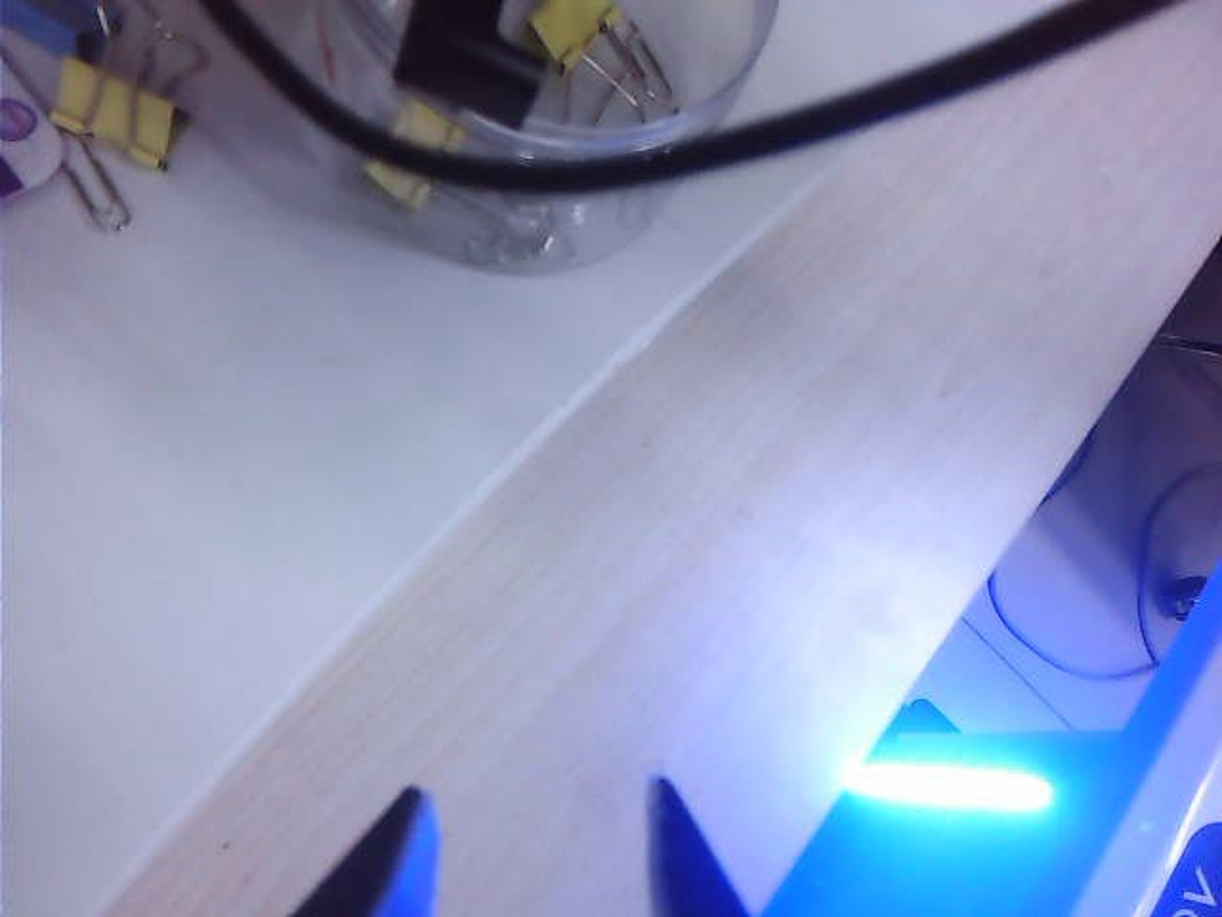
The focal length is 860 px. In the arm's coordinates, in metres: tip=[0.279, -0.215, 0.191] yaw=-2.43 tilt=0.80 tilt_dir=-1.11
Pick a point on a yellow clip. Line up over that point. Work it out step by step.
Yellow clip: at (100, 106)
Going straight down, the gripper lands at: (450, 732)
Offset right in the image ≈ -0.094 m
Offset up in the image ≈ 0.142 m
Image right, in the arm's axes = (cos(yaw), sin(yaw)) = (cos(-2.43), sin(-2.43)) = (-0.757, -0.653)
Image up, in the arm's axes = (-sin(yaw), cos(yaw)) = (0.653, -0.757)
Move = offset right × image right + offset up × image up = -0.094 × (-0.757, -0.653) + 0.142 × (0.653, -0.757) = (0.164, -0.046) m
New position = tip + move = (0.279, -0.215) + (0.164, -0.046) = (0.443, -0.261) m
Length of the move = √(0.164² + (-0.046)²) = 0.170 m
Lined up already (within 0.02 m)? 0.170 ≥ 0.02, so no
